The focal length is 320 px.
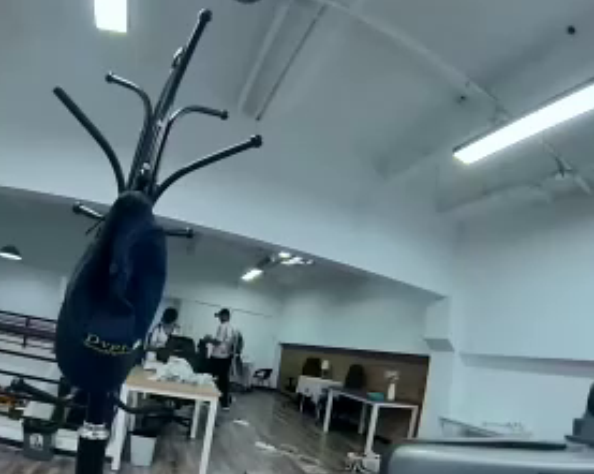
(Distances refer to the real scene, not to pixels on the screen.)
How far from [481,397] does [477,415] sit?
0.20 metres

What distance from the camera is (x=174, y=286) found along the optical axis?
4.15 m

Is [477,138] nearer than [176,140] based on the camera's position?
Yes

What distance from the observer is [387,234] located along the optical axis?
136.87 inches

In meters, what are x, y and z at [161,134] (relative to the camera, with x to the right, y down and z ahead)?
(-0.236, -0.195, 0.565)

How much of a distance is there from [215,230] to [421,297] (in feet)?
9.26

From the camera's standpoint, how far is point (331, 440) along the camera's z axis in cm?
356.9

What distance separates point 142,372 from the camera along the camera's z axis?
7.761 ft

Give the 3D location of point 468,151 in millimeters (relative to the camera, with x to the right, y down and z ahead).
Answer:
(1214, -644, 2286)

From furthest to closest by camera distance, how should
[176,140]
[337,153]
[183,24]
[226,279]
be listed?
[226,279] > [337,153] > [176,140] > [183,24]

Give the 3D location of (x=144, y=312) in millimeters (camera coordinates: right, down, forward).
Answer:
(-193, 90, 374)

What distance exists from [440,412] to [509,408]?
35.36 inches

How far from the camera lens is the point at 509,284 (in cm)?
317.0

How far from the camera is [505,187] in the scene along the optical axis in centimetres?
317.1

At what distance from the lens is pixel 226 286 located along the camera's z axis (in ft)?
14.55

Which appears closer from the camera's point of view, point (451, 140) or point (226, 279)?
point (451, 140)

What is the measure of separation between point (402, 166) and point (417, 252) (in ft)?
3.12

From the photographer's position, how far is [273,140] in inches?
123.58

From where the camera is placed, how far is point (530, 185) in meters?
2.96

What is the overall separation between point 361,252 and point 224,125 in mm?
1771

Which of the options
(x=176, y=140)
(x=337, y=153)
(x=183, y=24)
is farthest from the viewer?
(x=337, y=153)

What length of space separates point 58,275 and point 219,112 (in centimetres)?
453.2
